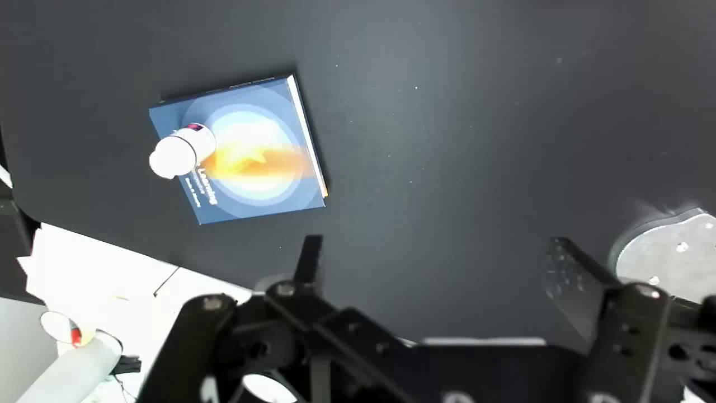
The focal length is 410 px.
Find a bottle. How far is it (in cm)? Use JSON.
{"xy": [182, 150], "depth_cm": 57.3}
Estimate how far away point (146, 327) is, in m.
0.945
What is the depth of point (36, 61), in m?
0.676
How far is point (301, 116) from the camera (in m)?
0.611
